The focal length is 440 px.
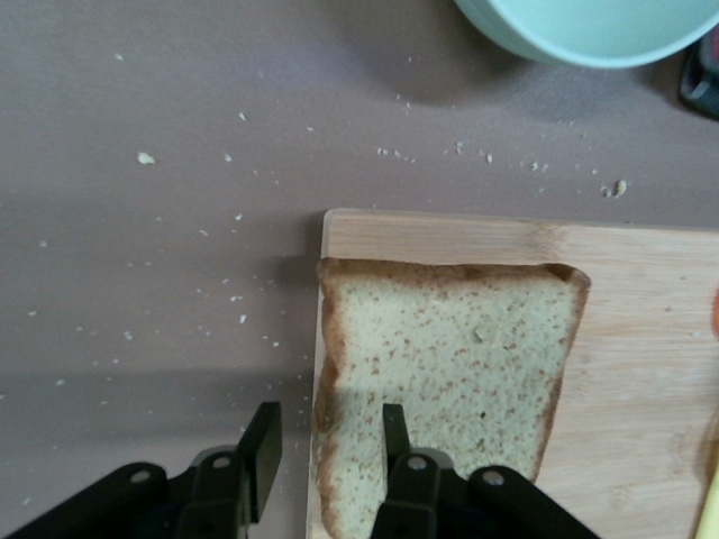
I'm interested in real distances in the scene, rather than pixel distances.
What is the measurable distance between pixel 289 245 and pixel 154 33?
93 mm

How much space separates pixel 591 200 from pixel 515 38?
0.344ft

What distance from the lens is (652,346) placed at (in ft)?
0.732

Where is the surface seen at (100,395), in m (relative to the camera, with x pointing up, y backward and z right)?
(-0.054, -0.187, -0.114)

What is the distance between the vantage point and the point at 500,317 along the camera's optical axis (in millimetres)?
179

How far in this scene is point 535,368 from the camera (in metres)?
0.190

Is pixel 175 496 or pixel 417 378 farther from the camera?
pixel 417 378

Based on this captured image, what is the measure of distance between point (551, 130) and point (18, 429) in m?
0.268

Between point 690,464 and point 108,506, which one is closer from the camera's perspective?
point 108,506

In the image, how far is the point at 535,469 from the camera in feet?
0.673

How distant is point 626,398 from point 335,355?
166 mm

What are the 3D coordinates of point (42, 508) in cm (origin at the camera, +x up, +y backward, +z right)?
(-10.7, -19.6, -14.5)

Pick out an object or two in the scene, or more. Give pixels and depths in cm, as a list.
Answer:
- wooden cutting board [628,292]: 21.1 cm

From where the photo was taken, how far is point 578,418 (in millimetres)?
226

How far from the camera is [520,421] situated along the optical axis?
0.196 meters

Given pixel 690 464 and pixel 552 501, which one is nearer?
pixel 552 501

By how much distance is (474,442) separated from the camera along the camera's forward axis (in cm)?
19.3

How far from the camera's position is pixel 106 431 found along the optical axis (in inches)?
7.57
